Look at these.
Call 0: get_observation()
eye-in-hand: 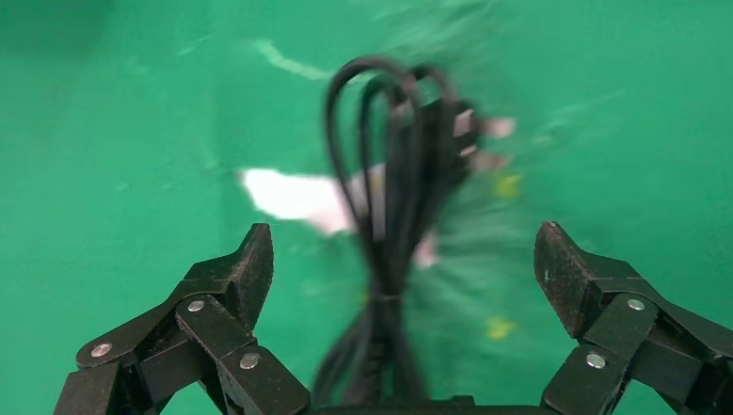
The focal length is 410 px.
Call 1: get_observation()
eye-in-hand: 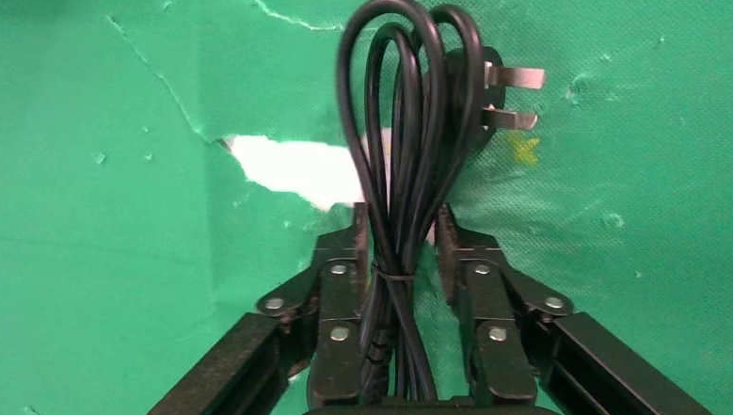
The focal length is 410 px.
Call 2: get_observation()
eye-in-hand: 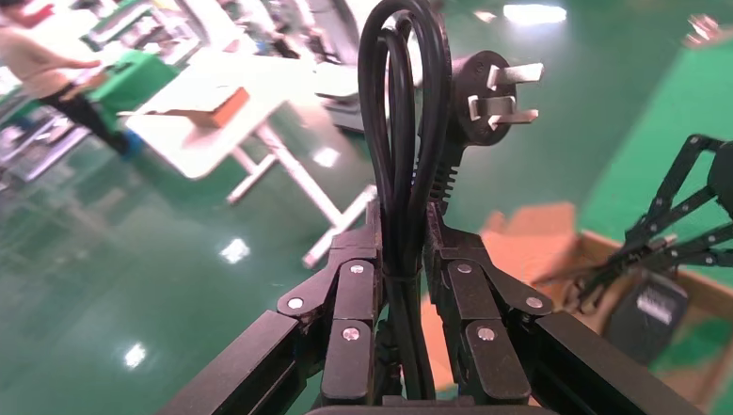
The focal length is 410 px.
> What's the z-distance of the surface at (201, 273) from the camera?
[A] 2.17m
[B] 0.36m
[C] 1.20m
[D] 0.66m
A
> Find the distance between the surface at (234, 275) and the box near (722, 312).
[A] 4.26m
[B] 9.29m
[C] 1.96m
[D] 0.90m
C
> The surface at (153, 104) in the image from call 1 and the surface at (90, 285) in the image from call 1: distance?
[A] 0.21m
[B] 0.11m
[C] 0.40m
B
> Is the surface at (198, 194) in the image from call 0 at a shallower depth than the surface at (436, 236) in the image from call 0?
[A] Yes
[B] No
B
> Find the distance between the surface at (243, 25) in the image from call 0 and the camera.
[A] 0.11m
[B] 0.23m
B
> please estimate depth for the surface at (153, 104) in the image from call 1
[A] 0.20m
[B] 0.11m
A
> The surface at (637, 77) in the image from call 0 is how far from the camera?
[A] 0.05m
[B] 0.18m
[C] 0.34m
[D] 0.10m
B
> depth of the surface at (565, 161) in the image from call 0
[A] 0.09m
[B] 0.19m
B
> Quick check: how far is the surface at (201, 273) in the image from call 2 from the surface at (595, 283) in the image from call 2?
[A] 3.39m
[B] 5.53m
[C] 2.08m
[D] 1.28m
C
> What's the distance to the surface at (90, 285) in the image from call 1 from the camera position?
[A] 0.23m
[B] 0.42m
A
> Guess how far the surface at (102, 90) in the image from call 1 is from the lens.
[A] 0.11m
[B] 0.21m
B
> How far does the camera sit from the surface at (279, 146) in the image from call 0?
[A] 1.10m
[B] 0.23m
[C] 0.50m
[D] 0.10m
B
